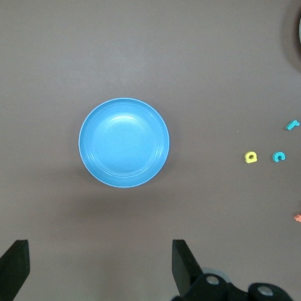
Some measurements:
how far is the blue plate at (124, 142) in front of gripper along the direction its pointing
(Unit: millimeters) 389 millimeters or so.
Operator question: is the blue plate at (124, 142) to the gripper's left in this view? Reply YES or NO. NO
